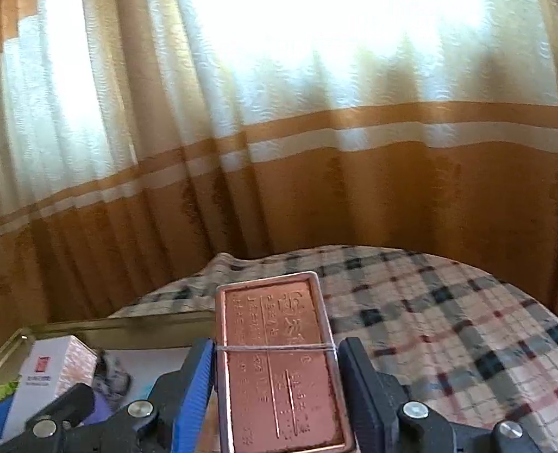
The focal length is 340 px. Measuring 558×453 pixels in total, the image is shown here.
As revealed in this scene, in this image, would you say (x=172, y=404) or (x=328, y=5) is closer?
(x=172, y=404)

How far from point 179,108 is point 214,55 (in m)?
0.13

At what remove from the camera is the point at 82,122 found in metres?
0.75

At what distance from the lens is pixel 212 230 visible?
687 mm

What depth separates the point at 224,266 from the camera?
0.47 m

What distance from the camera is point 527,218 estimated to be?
1.383ft

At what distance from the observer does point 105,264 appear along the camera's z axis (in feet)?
2.96

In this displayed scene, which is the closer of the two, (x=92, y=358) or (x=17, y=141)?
(x=92, y=358)

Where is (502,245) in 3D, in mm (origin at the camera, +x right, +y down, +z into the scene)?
(379, 22, 474)

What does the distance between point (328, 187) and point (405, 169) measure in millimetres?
141

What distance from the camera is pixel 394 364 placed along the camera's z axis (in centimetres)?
25.3

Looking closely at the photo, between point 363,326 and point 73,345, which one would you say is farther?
point 363,326

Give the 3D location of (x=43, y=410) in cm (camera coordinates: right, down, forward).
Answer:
(-12.1, 9.0, 11.9)

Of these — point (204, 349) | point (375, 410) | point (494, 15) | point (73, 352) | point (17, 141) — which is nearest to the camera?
point (375, 410)

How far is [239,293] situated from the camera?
0.13 m

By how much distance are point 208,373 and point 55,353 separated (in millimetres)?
119

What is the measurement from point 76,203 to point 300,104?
71.2 centimetres

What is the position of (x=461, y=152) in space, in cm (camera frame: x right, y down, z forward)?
(25.9, -11.1, 42.1)

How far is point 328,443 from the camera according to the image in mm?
84

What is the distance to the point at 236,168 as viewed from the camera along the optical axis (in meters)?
0.60

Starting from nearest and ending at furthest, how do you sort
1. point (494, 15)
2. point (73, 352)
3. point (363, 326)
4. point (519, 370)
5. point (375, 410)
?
point (375, 410)
point (73, 352)
point (519, 370)
point (363, 326)
point (494, 15)

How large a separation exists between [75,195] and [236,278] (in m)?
0.69

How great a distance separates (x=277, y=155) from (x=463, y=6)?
41.2cm
